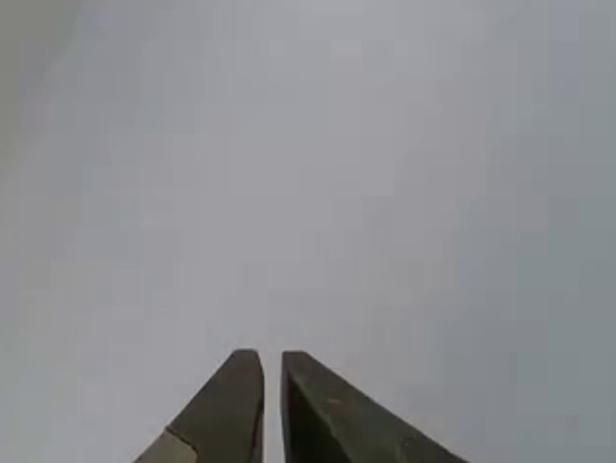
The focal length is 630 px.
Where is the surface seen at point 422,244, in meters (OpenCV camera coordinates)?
(0.031, 0.004, 0.181)

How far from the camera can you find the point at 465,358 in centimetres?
16.7

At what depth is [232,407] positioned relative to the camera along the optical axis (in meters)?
0.080

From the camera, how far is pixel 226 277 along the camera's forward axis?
18.3 centimetres

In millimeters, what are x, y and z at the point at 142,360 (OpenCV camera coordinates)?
(-47, 37, 174)

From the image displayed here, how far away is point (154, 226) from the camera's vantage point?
0.192 m

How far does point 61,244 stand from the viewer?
0.193m

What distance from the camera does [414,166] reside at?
0.630 feet

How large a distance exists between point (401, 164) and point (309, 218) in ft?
0.102

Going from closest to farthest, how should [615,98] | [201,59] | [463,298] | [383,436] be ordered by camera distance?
[383,436] → [463,298] → [615,98] → [201,59]

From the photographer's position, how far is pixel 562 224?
0.591 ft

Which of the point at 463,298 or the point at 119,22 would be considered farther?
the point at 119,22

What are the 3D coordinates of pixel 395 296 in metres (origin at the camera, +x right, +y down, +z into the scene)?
(0.023, 0.018, 0.176)

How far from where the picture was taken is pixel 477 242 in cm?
18.0

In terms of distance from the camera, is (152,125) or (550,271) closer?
(550,271)

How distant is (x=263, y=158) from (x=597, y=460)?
4.71 inches

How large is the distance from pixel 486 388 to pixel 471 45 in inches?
4.19

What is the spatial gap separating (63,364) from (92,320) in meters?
0.016

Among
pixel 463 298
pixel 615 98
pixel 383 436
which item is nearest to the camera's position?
pixel 383 436

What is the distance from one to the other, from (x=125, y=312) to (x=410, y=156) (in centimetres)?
9.6

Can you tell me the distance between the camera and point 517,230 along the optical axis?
0.592 ft

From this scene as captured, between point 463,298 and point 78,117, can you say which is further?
point 78,117

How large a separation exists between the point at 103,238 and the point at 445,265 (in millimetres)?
102
